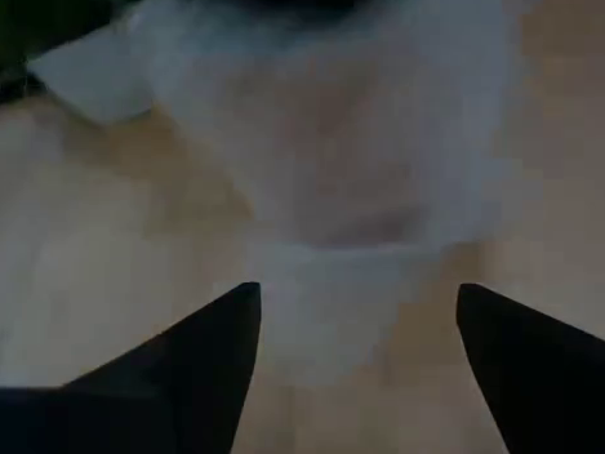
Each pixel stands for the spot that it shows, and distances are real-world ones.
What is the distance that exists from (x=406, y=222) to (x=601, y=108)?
0.397ft

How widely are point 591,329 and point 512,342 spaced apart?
4.11 inches

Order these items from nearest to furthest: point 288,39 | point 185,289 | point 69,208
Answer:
point 288,39 < point 185,289 < point 69,208

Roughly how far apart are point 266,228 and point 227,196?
40 mm

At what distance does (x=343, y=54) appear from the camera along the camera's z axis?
176 mm

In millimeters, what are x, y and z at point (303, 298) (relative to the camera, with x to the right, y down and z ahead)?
(1, 35, 202)

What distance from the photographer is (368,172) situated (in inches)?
8.66

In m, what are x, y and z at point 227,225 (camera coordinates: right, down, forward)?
(-0.043, -0.001, 0.245)

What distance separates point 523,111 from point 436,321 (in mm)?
134

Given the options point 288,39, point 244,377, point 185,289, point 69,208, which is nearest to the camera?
point 244,377

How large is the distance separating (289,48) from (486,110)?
4.83 inches

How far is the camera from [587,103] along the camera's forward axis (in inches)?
8.53

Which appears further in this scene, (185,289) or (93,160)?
(93,160)

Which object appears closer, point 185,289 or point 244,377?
point 244,377

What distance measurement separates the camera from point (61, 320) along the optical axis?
0.241m

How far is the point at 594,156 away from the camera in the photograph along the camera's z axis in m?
0.197

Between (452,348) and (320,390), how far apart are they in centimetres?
5.7

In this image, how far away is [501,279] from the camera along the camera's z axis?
177 millimetres

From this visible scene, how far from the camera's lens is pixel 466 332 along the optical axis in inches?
3.96

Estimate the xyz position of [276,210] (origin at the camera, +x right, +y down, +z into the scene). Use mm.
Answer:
(-14, -9, 237)

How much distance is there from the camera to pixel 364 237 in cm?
21.1

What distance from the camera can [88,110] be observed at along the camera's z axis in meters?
0.306
